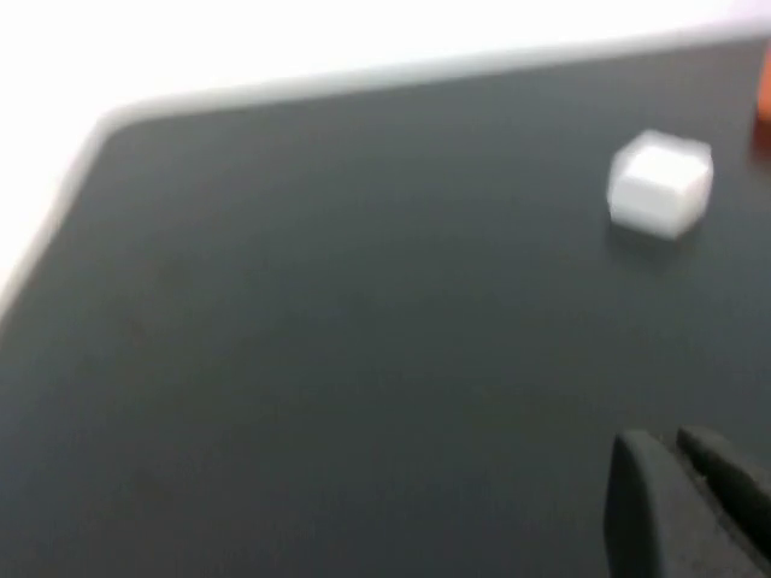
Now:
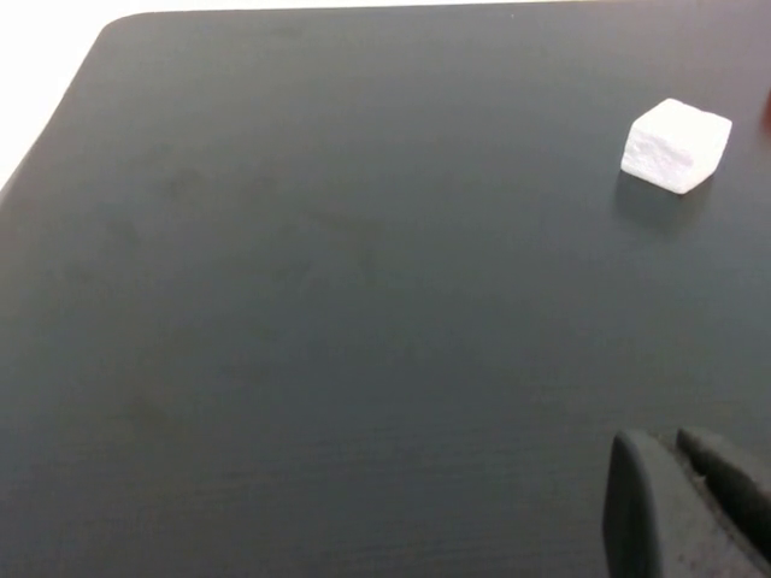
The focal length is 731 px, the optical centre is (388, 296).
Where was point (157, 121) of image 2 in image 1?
[162, 218]
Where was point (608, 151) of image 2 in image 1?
[595, 197]
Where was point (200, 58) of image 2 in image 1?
[199, 154]
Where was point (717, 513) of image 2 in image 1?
on the gripper
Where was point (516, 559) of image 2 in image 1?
out of view
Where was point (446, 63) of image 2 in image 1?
[432, 131]
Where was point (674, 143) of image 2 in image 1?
[655, 184]
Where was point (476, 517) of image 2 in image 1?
out of view
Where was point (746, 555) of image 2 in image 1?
on the gripper
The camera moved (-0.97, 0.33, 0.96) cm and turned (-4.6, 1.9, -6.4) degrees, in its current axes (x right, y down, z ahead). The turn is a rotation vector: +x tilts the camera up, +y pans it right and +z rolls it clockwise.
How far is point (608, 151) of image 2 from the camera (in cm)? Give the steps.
In image 1: (595, 197)
Lens distortion: small
Without the rotation = (595, 197) rotated by (4.6, -1.9, 6.4) degrees = (585, 160)
Disparity in x = 585 - 608 = -23 px
Pixels from centre = 585 - 388 = 197 px
Depth = (focal length * move right - pixels from centre * move ahead) / disparity = (731 * (-0.97) - 197 * 0.96) / (-23) = (-709.07 - 189.12) / (-23) = -898.19 / (-23) = 39.1 cm
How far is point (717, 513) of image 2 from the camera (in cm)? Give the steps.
In image 1: it moves with the camera, so can't triangulate
Depth ~ 8.7 cm
